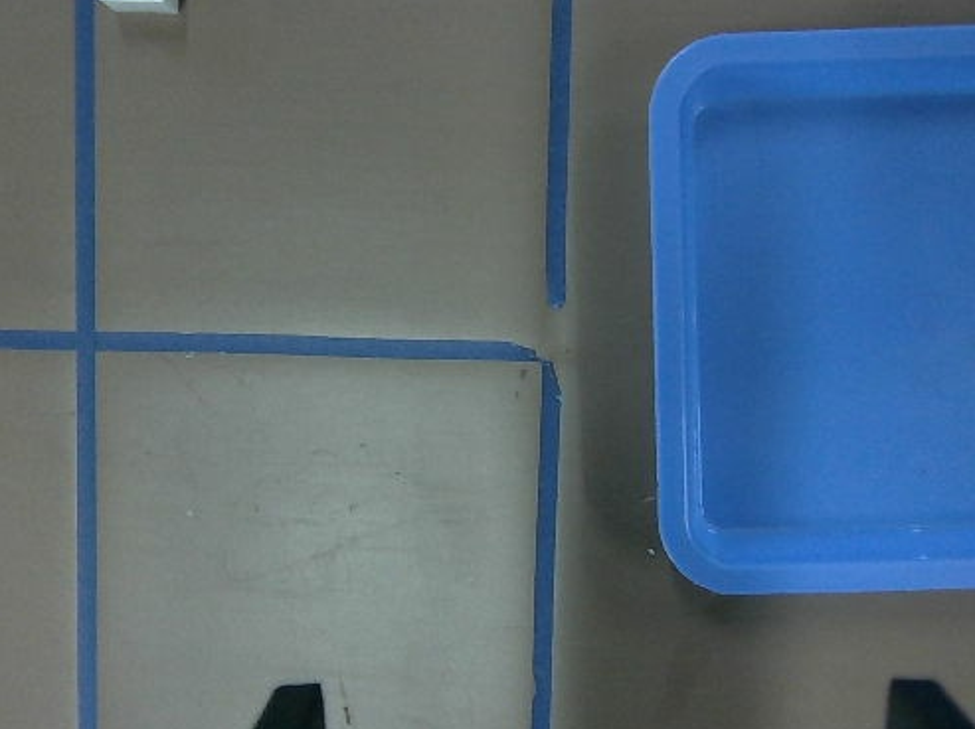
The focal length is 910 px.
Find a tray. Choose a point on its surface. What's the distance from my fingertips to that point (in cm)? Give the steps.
Where the fingertips would meet: at (610, 691), depth ≈ 16.0 cm
Tray: at (910, 220), depth ≈ 45.6 cm
Forward = object depth − fingertip depth = 45.6 − 16.0 = 29.6 cm
Right of the fingertips ≈ 17.2 cm
Down from the fingertips ≈ -12.7 cm
Straight-line distance = √(forward² + right² + down²) = √(29.6² + 17.2² + (-12.7)²) = 36.5 cm
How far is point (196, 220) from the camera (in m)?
0.466
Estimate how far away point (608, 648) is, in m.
0.477
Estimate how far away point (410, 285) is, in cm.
46.6
